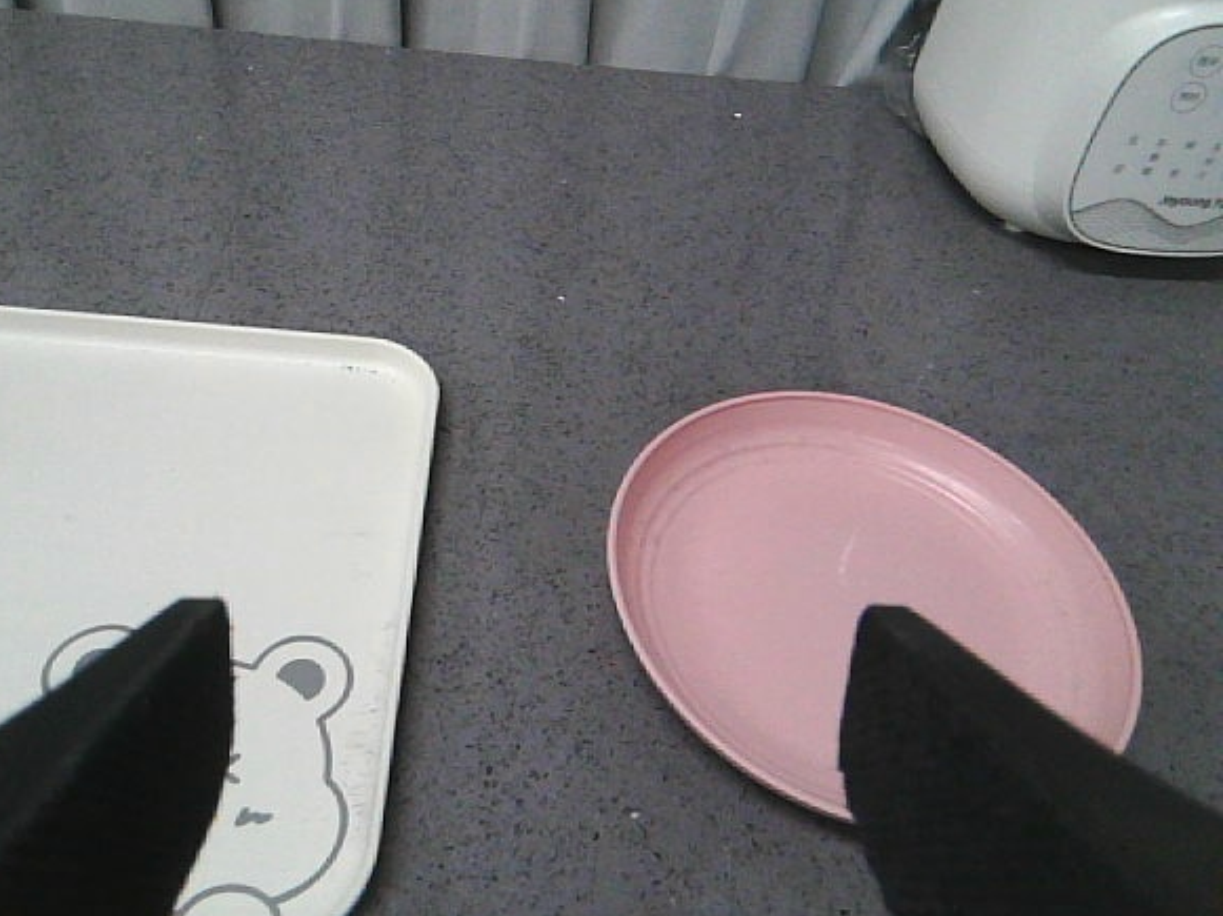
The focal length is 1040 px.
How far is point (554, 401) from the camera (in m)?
0.485
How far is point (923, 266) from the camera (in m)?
0.591
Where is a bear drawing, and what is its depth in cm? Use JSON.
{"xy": [281, 824], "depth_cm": 33.1}
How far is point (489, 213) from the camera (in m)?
0.590
